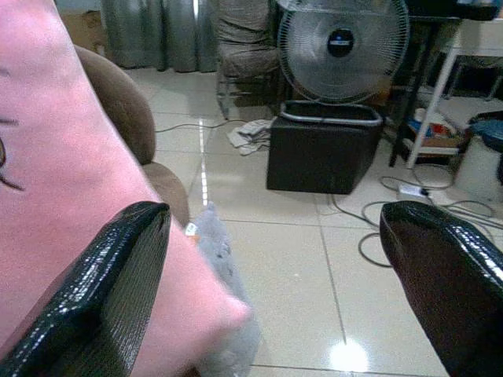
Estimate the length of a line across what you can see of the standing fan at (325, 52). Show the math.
Actual size ≈ 43.2 cm
Edge pixels: (280, 52), (404, 52)
Size in pixels = 404 − 280 = 124 px
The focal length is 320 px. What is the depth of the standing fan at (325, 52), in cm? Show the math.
Distance from the camera = focal length × actual size ÷ size in pixels = 320 × 43.2 ÷ 124 = 111.5 cm
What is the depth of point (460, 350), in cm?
7.2
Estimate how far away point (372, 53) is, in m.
1.119
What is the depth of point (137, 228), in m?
0.077
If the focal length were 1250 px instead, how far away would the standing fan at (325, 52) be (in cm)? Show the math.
Distance from the camera = focal length × actual size ÷ size in pixels = 1250 × 43.2 ÷ 124 = 435.5 cm
